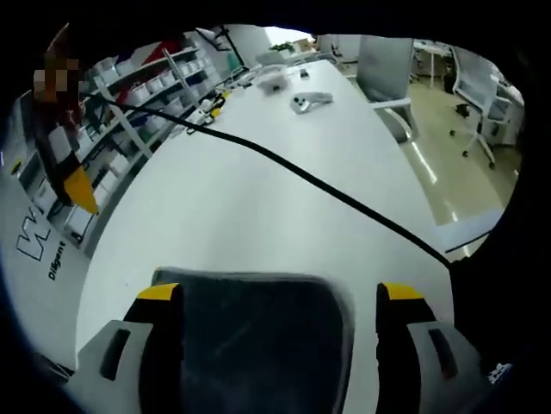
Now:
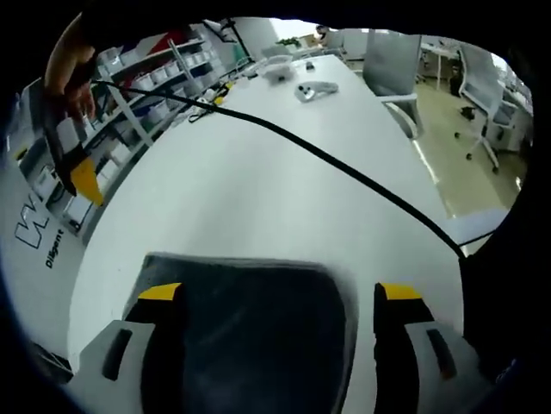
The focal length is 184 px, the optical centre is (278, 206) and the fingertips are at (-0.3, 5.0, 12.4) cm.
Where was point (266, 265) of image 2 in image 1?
[269, 279]
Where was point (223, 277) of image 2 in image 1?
[230, 290]
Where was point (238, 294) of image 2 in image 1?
[245, 306]
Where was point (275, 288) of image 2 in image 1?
[278, 299]
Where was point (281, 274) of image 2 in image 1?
[283, 287]
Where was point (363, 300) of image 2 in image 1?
[359, 307]
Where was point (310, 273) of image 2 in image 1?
[309, 285]
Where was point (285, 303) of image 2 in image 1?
[288, 312]
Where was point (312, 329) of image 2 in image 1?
[313, 335]
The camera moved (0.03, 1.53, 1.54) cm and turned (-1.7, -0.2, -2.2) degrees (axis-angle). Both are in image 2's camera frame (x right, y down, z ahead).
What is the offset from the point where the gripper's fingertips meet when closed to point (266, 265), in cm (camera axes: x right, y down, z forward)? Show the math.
In image 1: (269, 279)
Lens distortion: small
With the camera's turn undone = (269, 279) rotated by (1.7, 0.2, 2.2) degrees = (267, 272)
Disparity in y = 272 − 265 = 7 px, too small to triangulate
Estimated depth ≈ 18.7 cm
Right of the camera ≈ -1.3 cm
Down from the camera ≈ 6.2 cm
From the fingertips = (right, down, depth) − fingertips = (-1.3, 6.2, 18.7) − (-0.3, 5.0, 12.4) = (-1.0, 1.2, 6.3) cm
Would closing now pinch that exact spot? no
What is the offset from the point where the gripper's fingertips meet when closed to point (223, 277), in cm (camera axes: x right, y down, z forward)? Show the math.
In image 1: (230, 290)
Lens distortion: small
With the camera's turn undone = (230, 290) rotated by (1.7, 0.2, 2.2) degrees = (228, 282)
Disparity in x = 228 − 223 = 5 px, too small to triangulate
Estimated depth ≈ 19.6 cm
Right of the camera ≈ -6.5 cm
Down from the camera ≈ 8.2 cm
From the fingertips = (right, down, depth) − fingertips = (-6.5, 8.2, 19.6) − (-0.3, 5.0, 12.4) = (-6.2, 3.2, 7.2) cm
Would closing now pinch that exact spot? no
